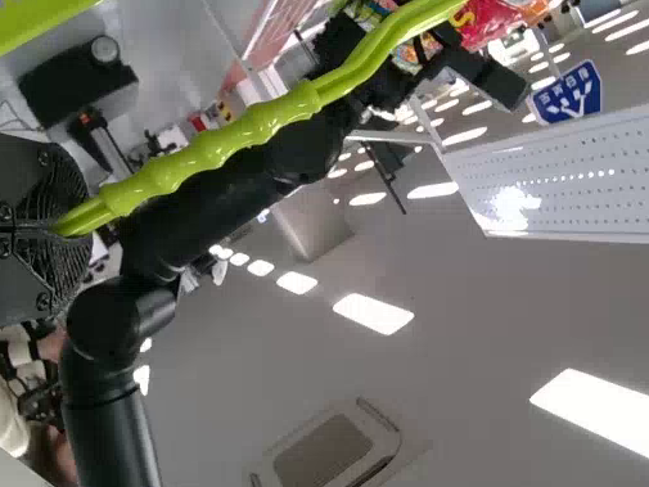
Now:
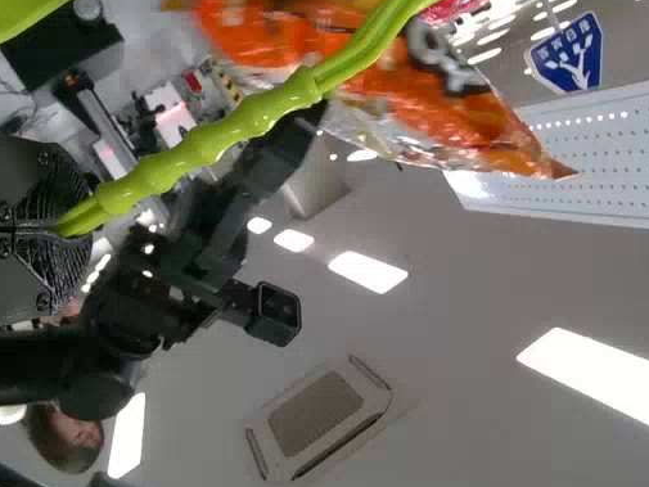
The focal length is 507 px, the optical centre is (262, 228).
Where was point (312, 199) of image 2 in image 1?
[316, 242]
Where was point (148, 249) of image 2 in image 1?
moved
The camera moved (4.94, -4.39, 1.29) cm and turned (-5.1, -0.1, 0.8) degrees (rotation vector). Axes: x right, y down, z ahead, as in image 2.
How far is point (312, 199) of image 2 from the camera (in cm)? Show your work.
Match in image 1: (316, 242)
Lens distortion: small
Without the rotation = (316, 242) rotated by (5.1, 0.1, -0.8) degrees = (317, 196)
Shift in x = 317 - 312 = 5 px, too small to triangulate
Depth ≈ 635.5 cm
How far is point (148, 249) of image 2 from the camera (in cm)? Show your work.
Match in image 1: it moved, so can't triangulate
Depth ≈ 34.6 cm
